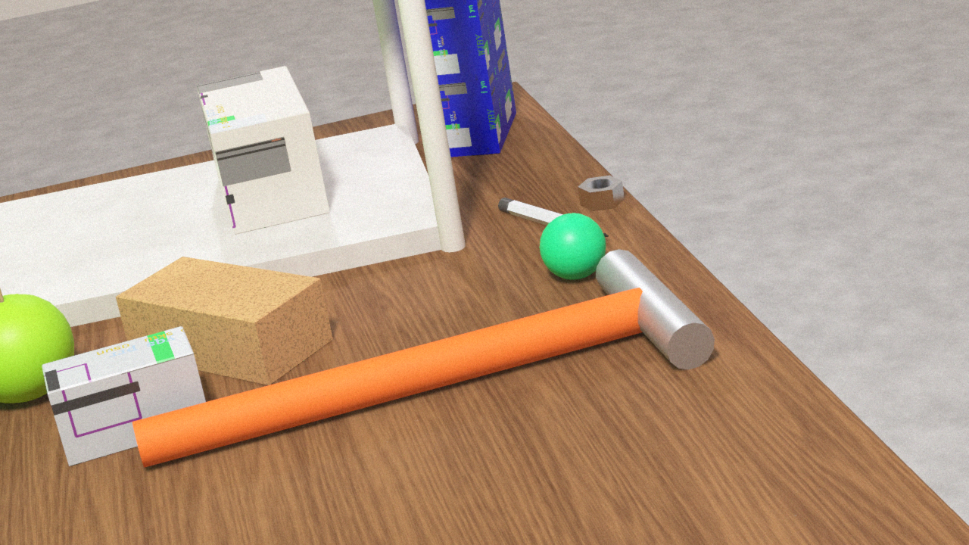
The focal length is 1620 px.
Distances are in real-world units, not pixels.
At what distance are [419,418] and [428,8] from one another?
40.2cm

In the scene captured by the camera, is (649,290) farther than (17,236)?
No

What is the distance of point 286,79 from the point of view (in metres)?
1.131

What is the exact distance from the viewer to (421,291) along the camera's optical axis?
99.3cm

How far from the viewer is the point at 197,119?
4.107 metres

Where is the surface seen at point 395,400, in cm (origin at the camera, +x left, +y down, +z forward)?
(4.8, 6.9, 87.0)

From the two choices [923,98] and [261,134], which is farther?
[923,98]

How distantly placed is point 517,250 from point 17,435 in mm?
326

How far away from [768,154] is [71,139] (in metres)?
1.816

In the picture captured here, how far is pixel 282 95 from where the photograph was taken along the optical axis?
43.23 inches

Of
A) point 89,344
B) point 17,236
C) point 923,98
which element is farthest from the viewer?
point 923,98

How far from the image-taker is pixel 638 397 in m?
0.834

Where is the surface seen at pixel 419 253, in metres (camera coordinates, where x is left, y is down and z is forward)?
(0.042, -0.012, 1.045)

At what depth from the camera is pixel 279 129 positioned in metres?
1.058

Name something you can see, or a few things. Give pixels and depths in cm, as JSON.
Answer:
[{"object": "ball", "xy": [572, 246], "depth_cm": 95.1}, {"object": "nut", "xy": [601, 193], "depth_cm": 106.1}]

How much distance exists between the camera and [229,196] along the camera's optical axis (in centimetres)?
106.7

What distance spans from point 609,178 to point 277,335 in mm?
281

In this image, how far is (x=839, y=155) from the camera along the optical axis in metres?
3.253
